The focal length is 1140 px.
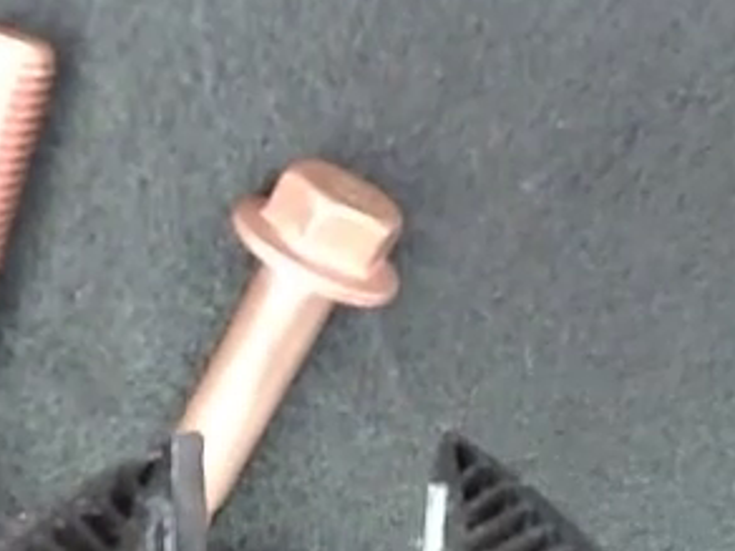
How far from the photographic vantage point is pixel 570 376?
0.547 ft

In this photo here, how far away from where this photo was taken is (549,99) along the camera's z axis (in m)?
0.144

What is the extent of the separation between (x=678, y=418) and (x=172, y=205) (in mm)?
85

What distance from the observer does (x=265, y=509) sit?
164 mm

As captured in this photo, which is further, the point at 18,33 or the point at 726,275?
the point at 726,275

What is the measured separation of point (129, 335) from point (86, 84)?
0.034 metres

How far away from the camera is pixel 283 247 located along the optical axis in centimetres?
13.6

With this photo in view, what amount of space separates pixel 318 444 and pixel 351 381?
11 millimetres

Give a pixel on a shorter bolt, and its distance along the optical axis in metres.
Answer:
[288, 303], 0.141 metres

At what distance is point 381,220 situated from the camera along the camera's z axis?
13.7cm

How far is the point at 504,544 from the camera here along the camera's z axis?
0.351 ft

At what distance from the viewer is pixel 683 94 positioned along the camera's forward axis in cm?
14.9

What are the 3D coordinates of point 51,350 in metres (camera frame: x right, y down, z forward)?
(-0.040, 0.010, 0.142)

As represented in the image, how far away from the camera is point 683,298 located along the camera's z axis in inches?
6.50

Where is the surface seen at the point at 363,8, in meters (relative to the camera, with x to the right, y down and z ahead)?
(0.000, -0.031, 0.132)

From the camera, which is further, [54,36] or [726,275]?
[726,275]
